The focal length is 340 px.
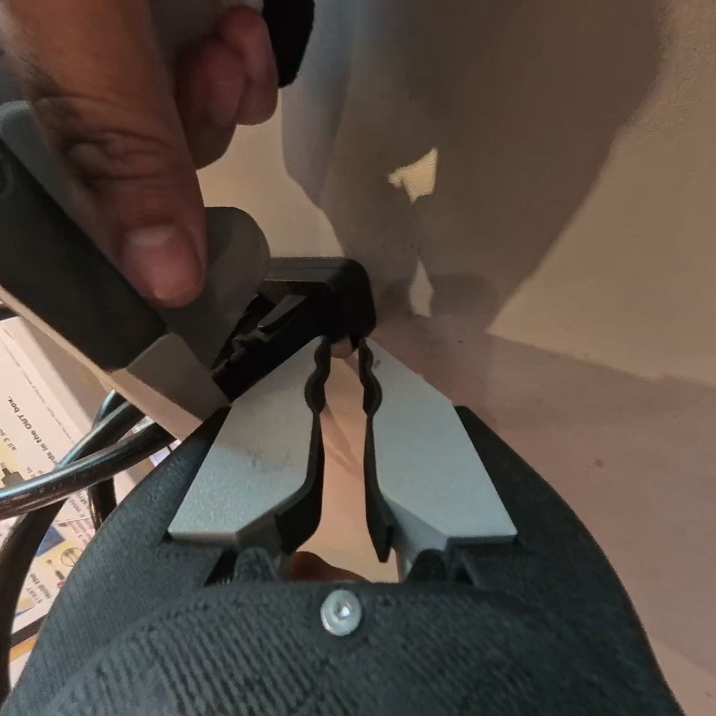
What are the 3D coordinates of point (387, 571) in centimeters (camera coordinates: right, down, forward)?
(2.3, 17.2, 26.9)

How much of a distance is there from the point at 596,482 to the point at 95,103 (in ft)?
0.605

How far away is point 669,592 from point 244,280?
20.4 centimetres

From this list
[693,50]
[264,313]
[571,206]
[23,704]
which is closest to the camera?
[23,704]

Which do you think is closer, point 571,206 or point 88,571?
point 88,571

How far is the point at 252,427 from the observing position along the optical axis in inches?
3.39

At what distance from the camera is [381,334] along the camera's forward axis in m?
0.168

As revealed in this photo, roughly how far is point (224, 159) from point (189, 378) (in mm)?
141

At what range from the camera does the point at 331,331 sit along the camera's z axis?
0.150 metres

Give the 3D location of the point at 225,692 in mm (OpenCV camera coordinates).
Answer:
(-17, 41, 40)

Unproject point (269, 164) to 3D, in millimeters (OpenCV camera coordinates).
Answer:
(-42, -89, 162)

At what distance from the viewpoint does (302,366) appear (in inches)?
4.39

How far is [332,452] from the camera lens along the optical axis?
0.239 meters

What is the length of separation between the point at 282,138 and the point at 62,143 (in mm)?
111

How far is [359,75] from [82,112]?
99 millimetres

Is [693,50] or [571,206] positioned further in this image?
[571,206]

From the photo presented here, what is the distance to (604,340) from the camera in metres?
0.117

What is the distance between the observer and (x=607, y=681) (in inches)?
1.71

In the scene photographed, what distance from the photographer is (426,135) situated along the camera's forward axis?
4.73 inches

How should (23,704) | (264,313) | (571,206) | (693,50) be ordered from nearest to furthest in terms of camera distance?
(23,704)
(693,50)
(571,206)
(264,313)

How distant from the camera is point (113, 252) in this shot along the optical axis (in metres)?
0.068

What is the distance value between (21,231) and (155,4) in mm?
63
